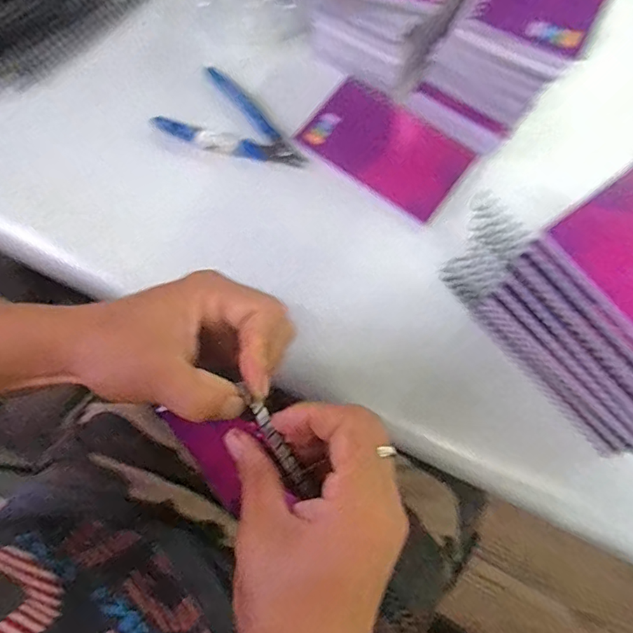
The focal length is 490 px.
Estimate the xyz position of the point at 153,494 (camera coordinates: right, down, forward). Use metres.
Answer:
(-0.135, 0.148, 0.407)

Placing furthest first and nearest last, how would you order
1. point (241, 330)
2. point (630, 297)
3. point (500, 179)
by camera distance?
point (500, 179) > point (630, 297) > point (241, 330)

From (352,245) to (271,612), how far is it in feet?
0.828

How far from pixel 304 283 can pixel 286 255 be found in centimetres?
2.7

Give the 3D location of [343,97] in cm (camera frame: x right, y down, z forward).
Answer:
(2.2, -18.1, 40.6)

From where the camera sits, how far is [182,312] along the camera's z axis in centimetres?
23.2

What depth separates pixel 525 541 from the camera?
3.020 feet

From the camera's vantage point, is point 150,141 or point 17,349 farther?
point 150,141

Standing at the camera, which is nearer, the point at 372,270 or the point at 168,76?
the point at 372,270

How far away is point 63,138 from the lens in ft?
1.320

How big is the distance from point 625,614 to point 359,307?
88.9 cm

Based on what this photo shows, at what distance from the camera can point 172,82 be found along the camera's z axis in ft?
1.338

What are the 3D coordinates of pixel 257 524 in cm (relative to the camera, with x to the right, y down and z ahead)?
(-2.5, 8.7, 20.4)

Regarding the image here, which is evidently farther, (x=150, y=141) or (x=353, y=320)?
(x=150, y=141)

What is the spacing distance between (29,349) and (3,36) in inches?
12.67

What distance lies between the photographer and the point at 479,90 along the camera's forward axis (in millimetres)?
361

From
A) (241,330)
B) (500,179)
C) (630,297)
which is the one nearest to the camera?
(241,330)

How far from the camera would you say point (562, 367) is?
30.1cm

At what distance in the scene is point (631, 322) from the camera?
9.96 inches

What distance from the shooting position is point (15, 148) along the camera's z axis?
40.5 centimetres

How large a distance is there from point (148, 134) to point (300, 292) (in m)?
0.184

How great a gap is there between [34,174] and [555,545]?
3.284 ft

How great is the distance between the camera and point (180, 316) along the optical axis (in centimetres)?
23.1
